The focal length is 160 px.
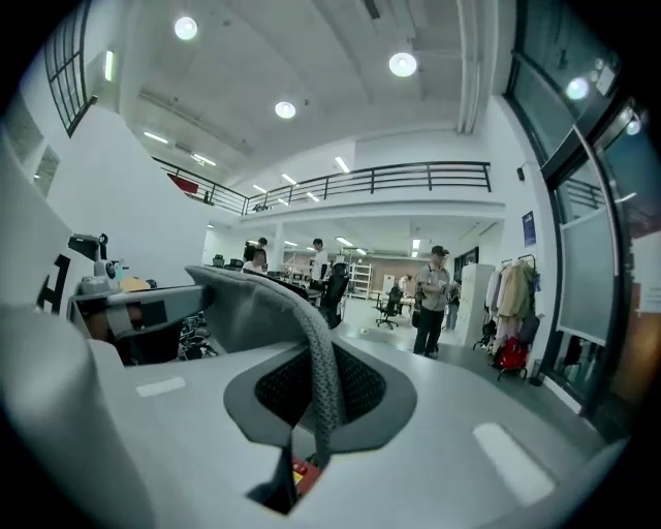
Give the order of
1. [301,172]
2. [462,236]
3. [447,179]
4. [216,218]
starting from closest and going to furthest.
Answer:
[447,179] < [462,236] < [216,218] < [301,172]

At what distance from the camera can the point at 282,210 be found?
390.6cm

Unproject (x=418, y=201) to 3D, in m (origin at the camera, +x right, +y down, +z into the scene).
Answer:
(1.557, -1.004, 2.428)

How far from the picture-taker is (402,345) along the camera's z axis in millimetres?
2079

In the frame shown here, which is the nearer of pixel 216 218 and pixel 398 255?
pixel 216 218

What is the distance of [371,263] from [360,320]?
11.325 feet

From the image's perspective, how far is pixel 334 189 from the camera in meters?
3.64

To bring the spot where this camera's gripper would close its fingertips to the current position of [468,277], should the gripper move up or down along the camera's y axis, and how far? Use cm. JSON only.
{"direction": "down", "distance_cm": 31.2}

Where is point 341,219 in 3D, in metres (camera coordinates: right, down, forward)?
(0.239, -0.853, 3.280)

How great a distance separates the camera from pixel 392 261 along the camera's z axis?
6326mm

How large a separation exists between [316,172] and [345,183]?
115.43 inches

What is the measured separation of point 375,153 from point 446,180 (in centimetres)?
171.1

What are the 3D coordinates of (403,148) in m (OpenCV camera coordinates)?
(1.615, -2.451, 2.821)

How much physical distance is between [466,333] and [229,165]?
31.495 ft

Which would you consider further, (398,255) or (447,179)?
(398,255)

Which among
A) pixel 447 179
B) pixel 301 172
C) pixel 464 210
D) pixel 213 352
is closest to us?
pixel 213 352

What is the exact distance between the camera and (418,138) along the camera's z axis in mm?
2651

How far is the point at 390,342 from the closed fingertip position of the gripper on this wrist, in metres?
2.63

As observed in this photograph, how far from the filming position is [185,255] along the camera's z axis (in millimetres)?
2736

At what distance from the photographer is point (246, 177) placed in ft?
18.96

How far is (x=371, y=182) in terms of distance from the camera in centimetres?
308.4

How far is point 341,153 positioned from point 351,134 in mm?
1414

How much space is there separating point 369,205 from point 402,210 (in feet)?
2.13

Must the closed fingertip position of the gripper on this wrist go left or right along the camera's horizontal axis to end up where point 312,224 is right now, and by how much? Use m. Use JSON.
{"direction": "left", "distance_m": 0.453}

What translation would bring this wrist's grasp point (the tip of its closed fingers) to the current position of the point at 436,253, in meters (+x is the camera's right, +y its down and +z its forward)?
(1.332, -0.120, 1.613)

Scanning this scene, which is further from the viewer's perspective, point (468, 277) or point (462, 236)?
point (462, 236)

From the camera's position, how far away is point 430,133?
8.261 ft
